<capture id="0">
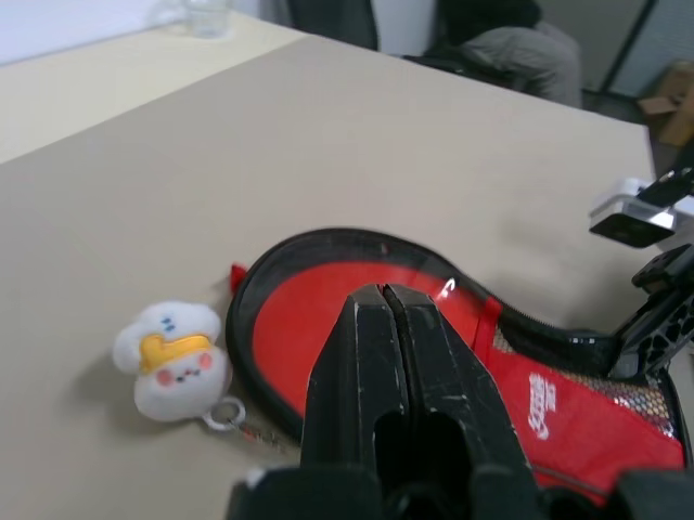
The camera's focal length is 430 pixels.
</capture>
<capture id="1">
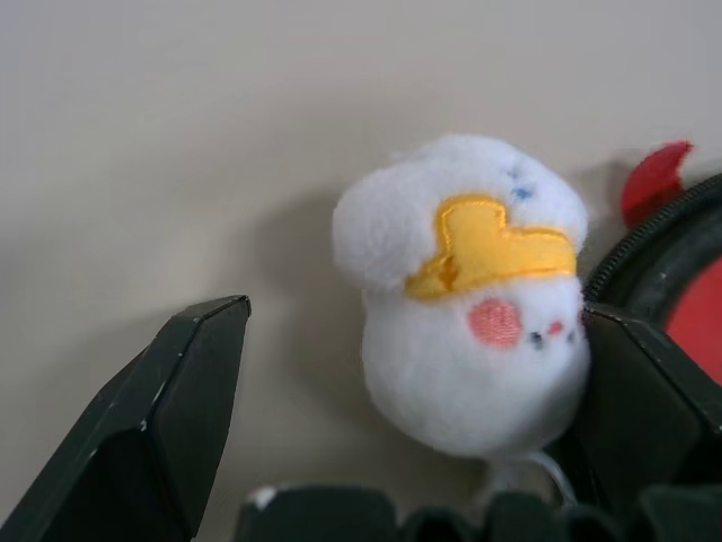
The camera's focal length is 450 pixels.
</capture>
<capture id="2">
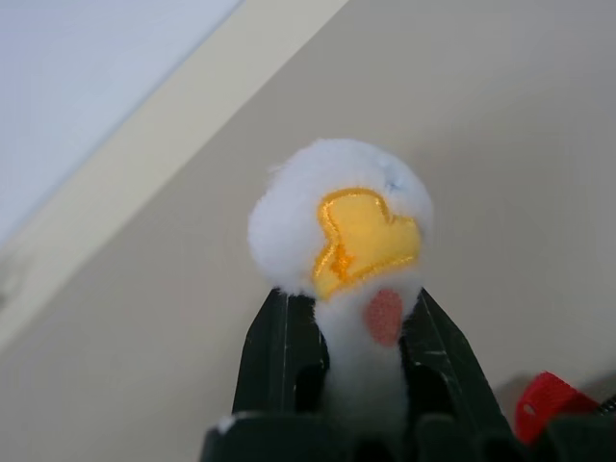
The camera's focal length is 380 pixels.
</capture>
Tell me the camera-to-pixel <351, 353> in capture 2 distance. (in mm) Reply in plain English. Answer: Estimated at 64 mm.
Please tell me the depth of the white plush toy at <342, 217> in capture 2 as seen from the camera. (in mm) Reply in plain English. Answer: Approximately 70 mm.
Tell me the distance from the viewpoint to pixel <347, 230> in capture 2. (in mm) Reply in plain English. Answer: Pixel <347, 230> in capture 2 sits about 69 mm away.
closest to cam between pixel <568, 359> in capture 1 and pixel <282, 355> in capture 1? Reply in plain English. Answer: Pixel <568, 359> in capture 1 is closer to the camera.
